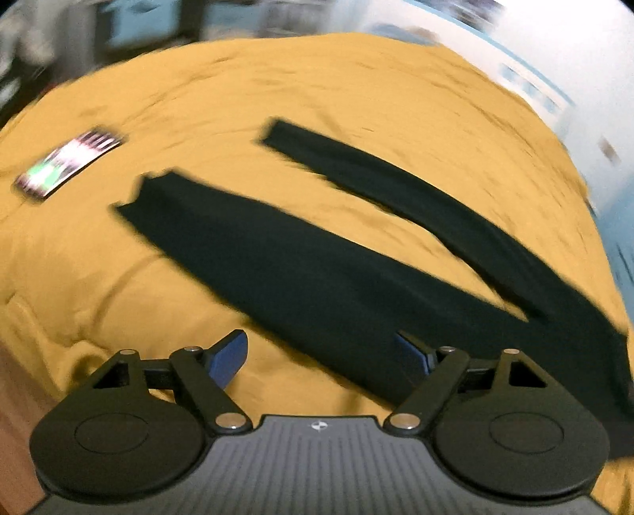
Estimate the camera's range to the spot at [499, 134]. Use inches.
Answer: About 29.3 in.
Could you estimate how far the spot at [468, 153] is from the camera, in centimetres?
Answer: About 57.7 cm.
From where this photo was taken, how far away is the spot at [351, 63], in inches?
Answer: About 28.0 in.
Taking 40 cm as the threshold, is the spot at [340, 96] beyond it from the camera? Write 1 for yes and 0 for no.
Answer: 1
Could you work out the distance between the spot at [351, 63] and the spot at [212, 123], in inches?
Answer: About 21.3 in.
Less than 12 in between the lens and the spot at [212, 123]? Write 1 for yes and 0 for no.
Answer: 0
